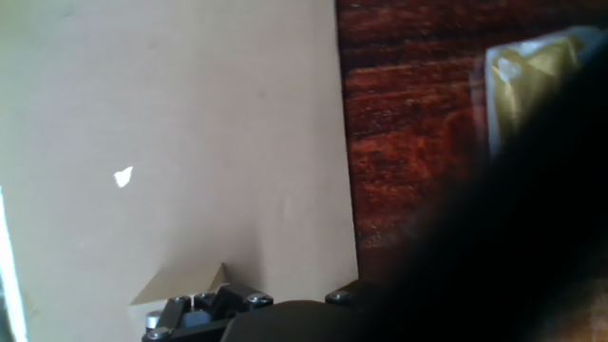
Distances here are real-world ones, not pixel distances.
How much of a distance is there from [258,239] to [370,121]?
0.457 feet

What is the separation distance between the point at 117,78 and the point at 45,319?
0.710 ft

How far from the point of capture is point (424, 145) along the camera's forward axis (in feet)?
1.210

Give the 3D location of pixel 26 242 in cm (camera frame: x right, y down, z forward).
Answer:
(-23.6, 6.4, 36.3)

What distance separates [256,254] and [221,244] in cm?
3.0

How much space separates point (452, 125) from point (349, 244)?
5.32 inches

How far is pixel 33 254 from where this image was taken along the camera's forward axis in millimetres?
364

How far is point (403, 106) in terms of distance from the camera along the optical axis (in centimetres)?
36.5

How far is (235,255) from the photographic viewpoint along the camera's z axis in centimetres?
36.7

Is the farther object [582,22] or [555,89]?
[582,22]

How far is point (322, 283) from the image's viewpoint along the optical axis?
1.227 ft

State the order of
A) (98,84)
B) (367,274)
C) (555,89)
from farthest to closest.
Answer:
(367,274), (98,84), (555,89)

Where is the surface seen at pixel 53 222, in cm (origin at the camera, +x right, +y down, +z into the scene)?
(-21.2, 4.7, 36.1)

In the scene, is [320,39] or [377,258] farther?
[377,258]

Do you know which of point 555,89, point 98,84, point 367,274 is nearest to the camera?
point 555,89

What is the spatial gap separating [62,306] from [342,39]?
0.328 m

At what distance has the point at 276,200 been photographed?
36.4cm

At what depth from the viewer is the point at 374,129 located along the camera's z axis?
36.6cm

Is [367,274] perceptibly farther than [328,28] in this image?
Yes

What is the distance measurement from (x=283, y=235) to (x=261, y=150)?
0.245 feet

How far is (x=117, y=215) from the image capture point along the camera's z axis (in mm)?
361

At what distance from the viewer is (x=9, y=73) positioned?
34.7 centimetres

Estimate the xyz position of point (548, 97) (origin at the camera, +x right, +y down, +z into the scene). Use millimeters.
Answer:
(182, -53, 326)
